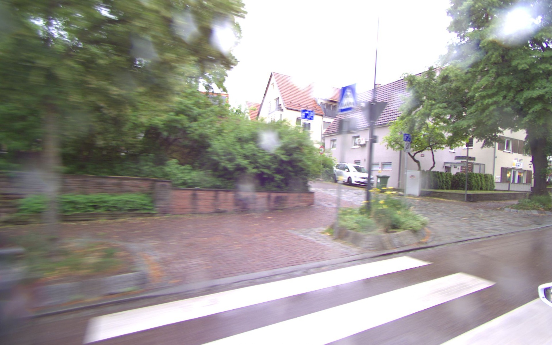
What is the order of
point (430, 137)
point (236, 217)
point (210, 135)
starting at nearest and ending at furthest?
1. point (236, 217)
2. point (210, 135)
3. point (430, 137)

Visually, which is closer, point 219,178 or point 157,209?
point 157,209

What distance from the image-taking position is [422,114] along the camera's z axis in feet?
48.3

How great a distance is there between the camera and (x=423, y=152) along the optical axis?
75.0ft

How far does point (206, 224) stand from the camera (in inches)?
290

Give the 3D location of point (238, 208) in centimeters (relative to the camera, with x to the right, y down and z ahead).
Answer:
(-132, 108, 943)

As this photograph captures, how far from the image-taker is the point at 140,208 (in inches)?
325

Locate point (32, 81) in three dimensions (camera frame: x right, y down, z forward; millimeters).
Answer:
(-3193, -1162, 3679)

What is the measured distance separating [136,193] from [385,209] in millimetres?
7059

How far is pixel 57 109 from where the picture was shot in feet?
12.9

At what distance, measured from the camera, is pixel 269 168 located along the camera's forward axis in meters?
9.98

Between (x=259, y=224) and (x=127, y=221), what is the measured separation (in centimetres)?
352

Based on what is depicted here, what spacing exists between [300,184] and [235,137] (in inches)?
129

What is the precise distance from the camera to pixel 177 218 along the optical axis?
8.19 metres

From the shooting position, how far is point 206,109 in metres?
9.88

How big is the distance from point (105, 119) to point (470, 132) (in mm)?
15825

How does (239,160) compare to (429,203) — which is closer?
(239,160)

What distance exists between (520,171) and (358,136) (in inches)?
771

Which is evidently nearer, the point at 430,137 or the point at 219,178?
the point at 219,178

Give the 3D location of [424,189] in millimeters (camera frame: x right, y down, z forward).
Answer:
(8850, 841, 17090)

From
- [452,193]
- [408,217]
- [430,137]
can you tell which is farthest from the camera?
[430,137]

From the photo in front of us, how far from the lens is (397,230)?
6587mm

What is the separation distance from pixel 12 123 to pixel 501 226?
14.2 meters
